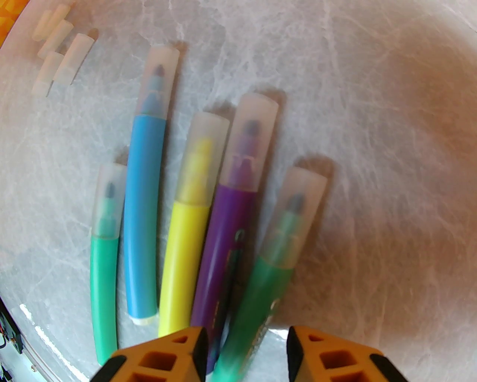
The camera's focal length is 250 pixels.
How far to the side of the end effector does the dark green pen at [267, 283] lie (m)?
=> 0.008 m right
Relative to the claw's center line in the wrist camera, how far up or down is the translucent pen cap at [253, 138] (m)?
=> 0.064 m up
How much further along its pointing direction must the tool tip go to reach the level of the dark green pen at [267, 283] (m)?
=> ~0.011 m
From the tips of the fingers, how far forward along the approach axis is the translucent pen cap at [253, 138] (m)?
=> ~0.041 m
